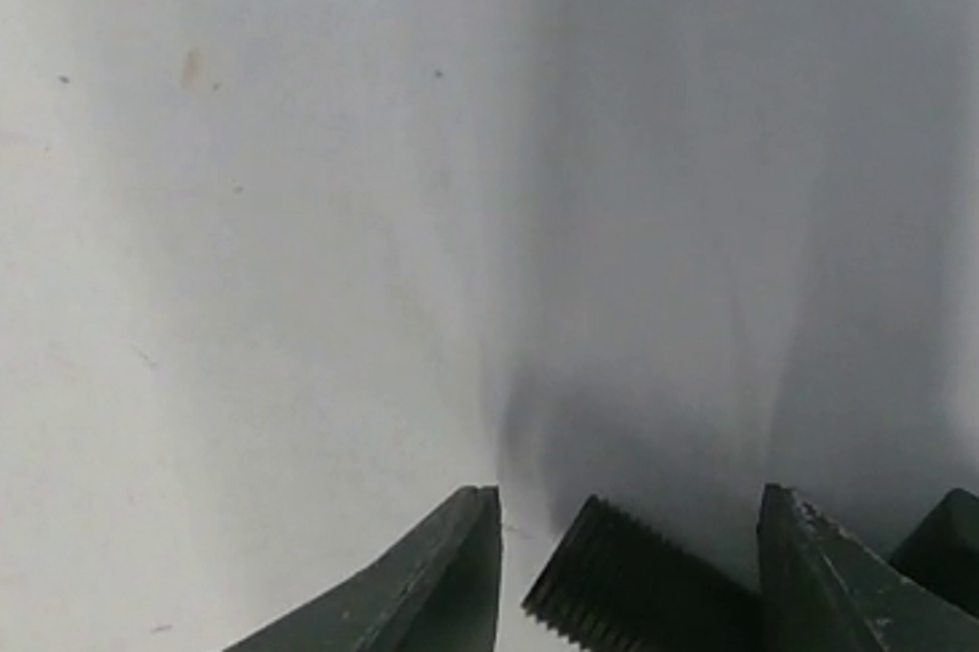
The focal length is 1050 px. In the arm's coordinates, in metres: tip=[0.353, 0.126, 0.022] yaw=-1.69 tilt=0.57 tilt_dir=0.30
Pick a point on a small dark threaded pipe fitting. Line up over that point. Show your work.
Small dark threaded pipe fitting: at (620, 591)
Going straight down, the gripper lands at: (628, 509)
Gap right in the picture ≈ 0.001 m
Gap up in the picture ≈ -0.008 m
Picture right, in the arm's axes = (cos(yaw), sin(yaw)) = (cos(-1.69), sin(-1.69)) = (-0.119, -0.993)
Picture up, in the arm's axes = (-sin(yaw), cos(yaw)) = (0.993, -0.119)
Move = gap right * picture right + gap up * picture up = 0.001 * (-0.119, -0.993) + (-0.008) * (0.993, -0.119) = (-0.008, 0.000) m
New position = tip + move = (0.353, 0.126) + (-0.008, 0.000) = (0.345, 0.126) m
Length of the move = sqrt((-0.008)^2 + 0.000^2) = 0.008 m
Lined up to begin with (within 0.02 m)? 0.008 < 0.02, so yes
